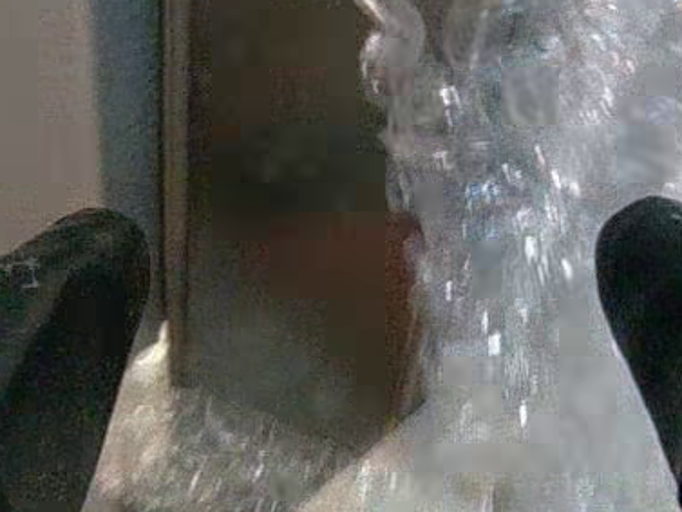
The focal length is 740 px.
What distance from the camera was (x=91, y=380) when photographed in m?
0.082

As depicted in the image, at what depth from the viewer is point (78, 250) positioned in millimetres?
81

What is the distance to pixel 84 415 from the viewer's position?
81 millimetres

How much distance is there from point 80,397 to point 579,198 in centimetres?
8.0

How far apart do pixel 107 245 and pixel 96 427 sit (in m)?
0.022

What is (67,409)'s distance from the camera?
75mm

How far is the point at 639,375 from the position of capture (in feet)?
0.304

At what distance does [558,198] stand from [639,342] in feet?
0.107

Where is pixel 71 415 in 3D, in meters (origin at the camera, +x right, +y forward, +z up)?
(-0.028, 0.077, -0.016)

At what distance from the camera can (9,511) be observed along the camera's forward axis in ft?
0.214

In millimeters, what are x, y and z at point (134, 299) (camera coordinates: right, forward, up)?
(-28, 101, -6)

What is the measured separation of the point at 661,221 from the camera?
0.092m

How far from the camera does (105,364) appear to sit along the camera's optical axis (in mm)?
88

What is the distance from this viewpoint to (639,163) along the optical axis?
119 millimetres

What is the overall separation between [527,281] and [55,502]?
7.7 centimetres

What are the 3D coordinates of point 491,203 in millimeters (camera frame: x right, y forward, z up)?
(24, 118, 8)
